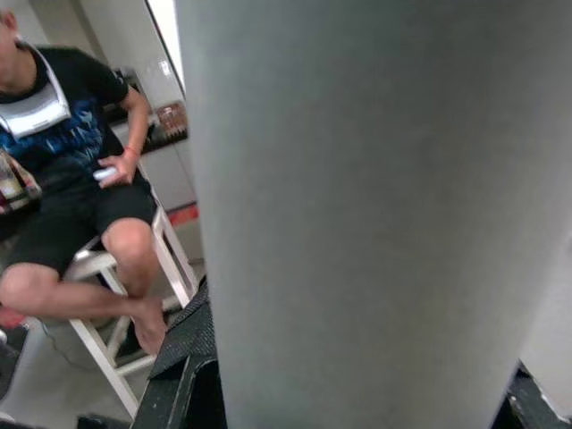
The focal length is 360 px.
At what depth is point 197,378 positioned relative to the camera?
0.203 ft

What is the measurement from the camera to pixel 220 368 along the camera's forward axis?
6.3 centimetres

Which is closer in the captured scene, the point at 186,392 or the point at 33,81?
the point at 186,392

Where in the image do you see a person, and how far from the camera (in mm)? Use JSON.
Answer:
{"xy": [67, 170], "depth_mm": 1063}

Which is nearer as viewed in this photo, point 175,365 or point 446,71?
point 446,71

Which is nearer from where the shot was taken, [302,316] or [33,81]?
[302,316]

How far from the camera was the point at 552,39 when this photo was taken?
0.140 ft

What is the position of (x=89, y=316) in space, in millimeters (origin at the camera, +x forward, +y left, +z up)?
(1019, 555, -304)

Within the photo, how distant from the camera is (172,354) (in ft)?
0.218

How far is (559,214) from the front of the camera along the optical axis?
0.049 meters

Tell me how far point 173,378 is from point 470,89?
65mm

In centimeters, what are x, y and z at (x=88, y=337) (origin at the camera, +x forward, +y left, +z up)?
(110.1, 60.3, -39.2)

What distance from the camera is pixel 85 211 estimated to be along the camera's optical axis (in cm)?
109.1

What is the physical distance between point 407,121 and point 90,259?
3.706ft

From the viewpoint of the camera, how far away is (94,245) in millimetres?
1078

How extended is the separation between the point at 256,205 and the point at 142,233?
105.2cm

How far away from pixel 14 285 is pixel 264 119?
109.9 centimetres

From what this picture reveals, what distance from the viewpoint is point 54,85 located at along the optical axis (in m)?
0.976
